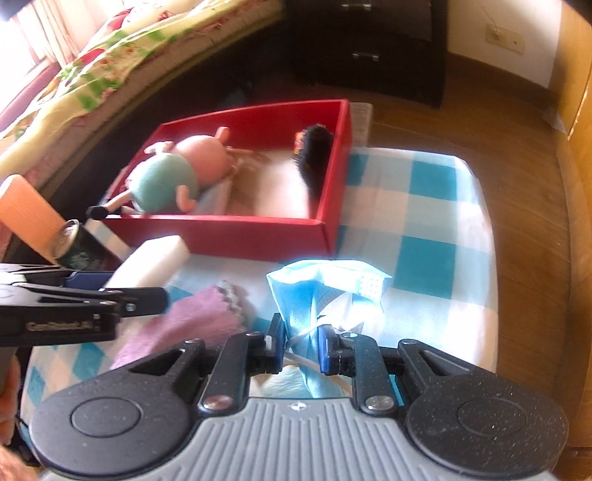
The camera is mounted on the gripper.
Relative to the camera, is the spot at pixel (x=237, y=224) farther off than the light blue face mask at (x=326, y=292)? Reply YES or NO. YES
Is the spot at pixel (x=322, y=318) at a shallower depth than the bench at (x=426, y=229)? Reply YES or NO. YES
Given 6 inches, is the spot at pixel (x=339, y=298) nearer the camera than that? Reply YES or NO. YES
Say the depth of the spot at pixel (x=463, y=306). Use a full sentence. The spot at pixel (x=463, y=306) appears at a camera distance of 8.1 inches.
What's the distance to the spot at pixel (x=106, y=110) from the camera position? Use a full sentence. The distance between the camera and the spot at pixel (x=106, y=110) comes out to 16.6 inches.
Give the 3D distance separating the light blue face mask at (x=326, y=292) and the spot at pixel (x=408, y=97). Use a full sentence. Taking depth into account, the light blue face mask at (x=326, y=292) and the spot at pixel (x=408, y=97) are 37.3 inches apart.
